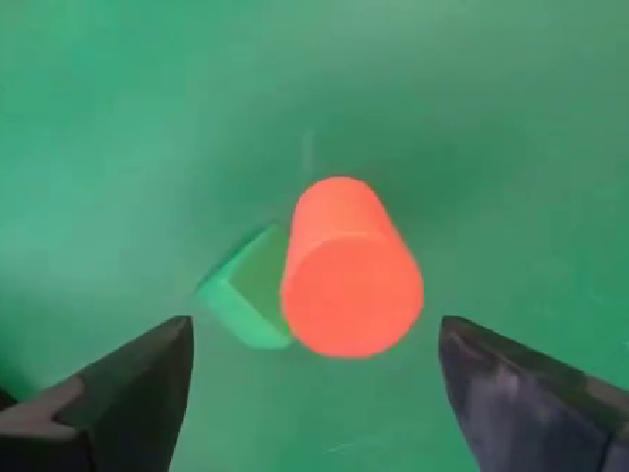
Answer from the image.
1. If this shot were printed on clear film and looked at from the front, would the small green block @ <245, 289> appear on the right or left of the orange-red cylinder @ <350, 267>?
Left
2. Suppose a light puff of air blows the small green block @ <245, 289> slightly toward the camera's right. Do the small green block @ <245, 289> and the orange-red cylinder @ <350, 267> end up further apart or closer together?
Closer together
